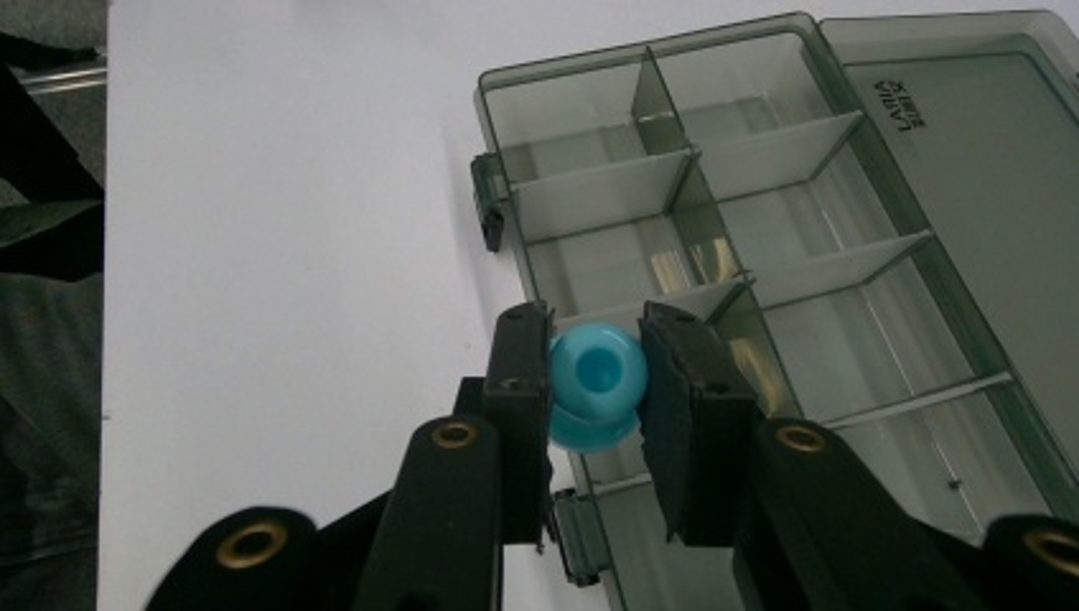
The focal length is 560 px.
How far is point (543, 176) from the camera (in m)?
0.231
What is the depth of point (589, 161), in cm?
23.3
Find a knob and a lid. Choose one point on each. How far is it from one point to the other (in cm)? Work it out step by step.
Knob: pixel (594, 388), depth ≈ 9.5 cm
Lid: pixel (993, 164), depth ≈ 23.2 cm
Gap in the image plane ≈ 19.7 cm
Depth gap = 23.2 − 9.5 = 13.7 cm
Distance = √(gap in the image plane² + depth gap²) = √(19.7² + 13.7²) = 24.0 cm
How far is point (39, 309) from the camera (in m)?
0.308
